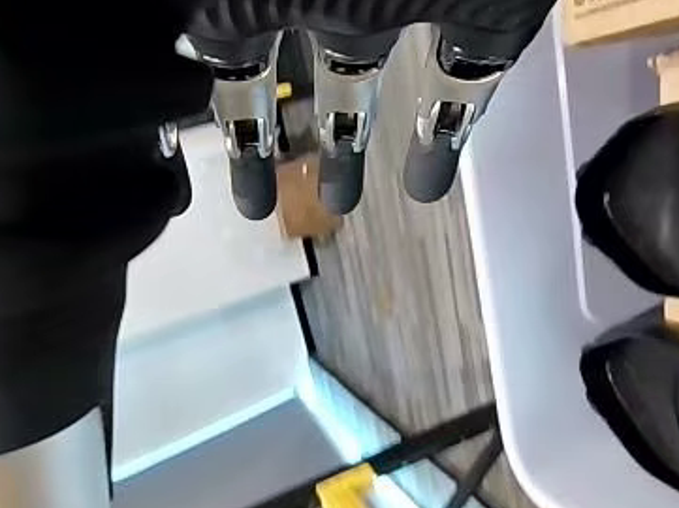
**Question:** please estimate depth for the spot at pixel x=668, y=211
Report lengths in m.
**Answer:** about 0.420m

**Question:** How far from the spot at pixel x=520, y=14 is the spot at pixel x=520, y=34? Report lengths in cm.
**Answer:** about 0.9cm

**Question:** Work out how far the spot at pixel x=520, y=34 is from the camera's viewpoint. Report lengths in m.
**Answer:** about 0.098m

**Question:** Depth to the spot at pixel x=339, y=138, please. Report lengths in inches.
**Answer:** about 6.3in

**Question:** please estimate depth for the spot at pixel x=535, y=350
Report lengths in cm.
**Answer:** about 54.6cm

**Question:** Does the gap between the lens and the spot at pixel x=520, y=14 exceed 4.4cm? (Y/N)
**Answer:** Y

